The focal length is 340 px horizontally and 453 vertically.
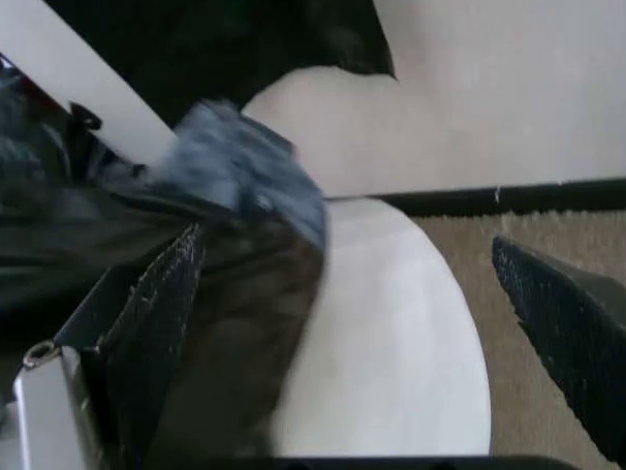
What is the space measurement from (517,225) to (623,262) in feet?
0.42

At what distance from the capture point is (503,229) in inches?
21.51

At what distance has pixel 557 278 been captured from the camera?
9.2 cm

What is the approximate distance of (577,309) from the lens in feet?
0.28

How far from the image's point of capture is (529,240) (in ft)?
1.72

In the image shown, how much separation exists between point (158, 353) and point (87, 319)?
0.02 m

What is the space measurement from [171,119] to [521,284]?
0.43 metres

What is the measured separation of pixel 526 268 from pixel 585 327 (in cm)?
2.3

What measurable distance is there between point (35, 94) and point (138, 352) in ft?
2.68

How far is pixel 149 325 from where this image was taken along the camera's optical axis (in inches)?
3.21

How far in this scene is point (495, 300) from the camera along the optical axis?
518mm

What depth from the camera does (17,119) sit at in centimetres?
63.1

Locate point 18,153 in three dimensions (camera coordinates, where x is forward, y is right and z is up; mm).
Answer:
(617, -564, 117)

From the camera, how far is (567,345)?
8.9 cm

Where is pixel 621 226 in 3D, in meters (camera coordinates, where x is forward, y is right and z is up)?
(0.470, 0.425, 0.009)

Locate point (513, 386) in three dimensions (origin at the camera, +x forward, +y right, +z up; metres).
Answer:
(0.469, 0.278, -0.158)

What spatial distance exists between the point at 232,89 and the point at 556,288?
0.43 meters

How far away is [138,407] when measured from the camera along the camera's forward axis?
0.249 feet
